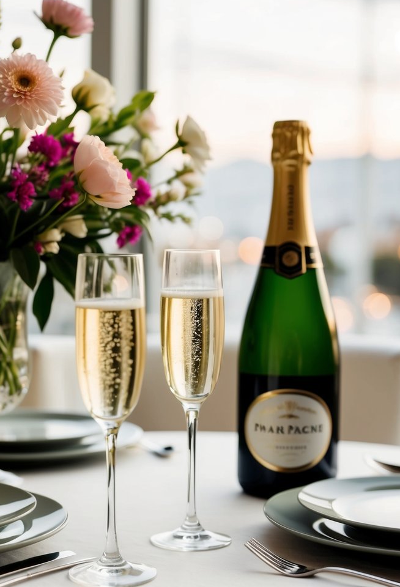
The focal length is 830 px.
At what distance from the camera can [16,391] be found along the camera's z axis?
111cm

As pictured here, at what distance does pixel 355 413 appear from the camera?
1901mm

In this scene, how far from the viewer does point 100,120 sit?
1.13 m

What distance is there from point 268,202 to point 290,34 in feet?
2.10

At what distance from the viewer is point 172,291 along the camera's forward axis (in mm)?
809

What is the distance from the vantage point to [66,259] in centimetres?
109

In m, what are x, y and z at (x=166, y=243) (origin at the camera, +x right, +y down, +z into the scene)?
(-0.13, -0.20, 3.29)

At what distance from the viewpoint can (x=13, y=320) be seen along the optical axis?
3.61 feet

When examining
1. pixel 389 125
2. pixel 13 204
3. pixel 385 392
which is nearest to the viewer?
pixel 13 204

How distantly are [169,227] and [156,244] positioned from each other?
94 millimetres

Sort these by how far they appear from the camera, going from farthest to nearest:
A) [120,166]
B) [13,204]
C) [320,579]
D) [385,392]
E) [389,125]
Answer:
[389,125], [385,392], [13,204], [120,166], [320,579]

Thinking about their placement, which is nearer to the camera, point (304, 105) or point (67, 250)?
point (67, 250)

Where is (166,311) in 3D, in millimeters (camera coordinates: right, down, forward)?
(-33, 18, 813)

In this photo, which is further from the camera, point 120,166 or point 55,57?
point 55,57

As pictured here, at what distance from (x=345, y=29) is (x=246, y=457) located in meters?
2.41

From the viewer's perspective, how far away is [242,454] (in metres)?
1.04

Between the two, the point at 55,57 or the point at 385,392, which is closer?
the point at 385,392

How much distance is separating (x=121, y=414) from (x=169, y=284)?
5.6 inches

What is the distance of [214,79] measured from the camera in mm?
3255

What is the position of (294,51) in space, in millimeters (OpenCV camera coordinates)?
(359, -920, 3140)

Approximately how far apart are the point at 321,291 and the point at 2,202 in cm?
44

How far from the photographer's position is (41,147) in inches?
40.5

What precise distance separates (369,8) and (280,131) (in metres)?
2.24
